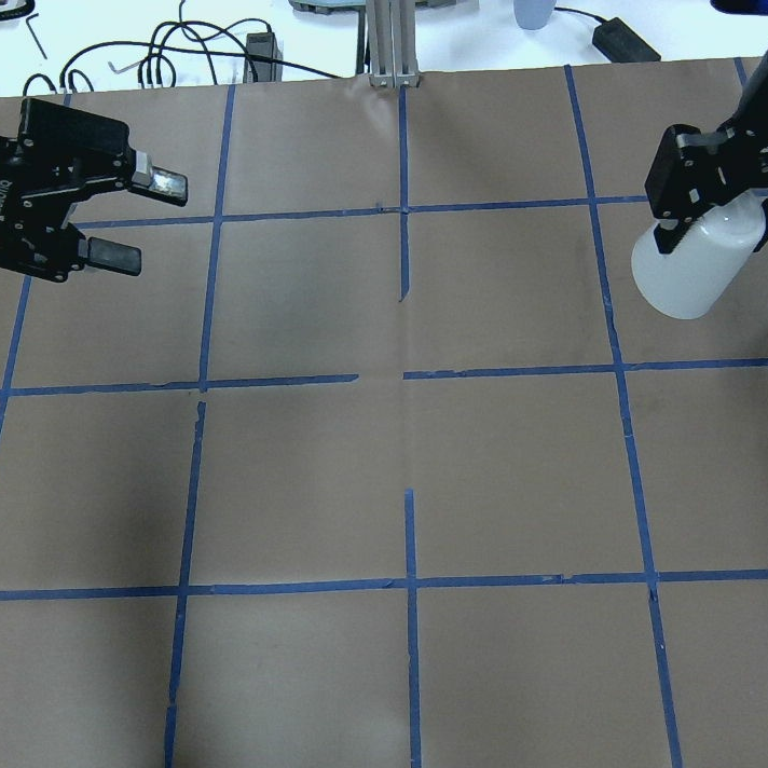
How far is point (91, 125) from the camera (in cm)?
44.5
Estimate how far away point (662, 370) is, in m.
0.867
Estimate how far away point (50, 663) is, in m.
0.771
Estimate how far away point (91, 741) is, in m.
0.741
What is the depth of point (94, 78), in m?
1.217
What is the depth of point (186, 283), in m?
0.952
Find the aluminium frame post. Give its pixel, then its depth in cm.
(392, 24), 96.8 cm
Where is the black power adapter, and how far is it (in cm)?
(264, 44), 121.8 cm
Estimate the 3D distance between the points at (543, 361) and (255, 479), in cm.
35.7
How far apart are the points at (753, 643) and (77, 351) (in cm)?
81.9
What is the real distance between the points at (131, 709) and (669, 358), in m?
0.690
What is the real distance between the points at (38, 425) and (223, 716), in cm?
39.8
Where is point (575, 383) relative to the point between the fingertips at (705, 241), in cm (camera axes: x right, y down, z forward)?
-1.8, 10.2, 31.7
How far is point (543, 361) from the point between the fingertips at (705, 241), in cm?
34.1
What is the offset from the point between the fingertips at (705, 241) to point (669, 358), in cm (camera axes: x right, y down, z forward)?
9.2, 7.3, 32.2
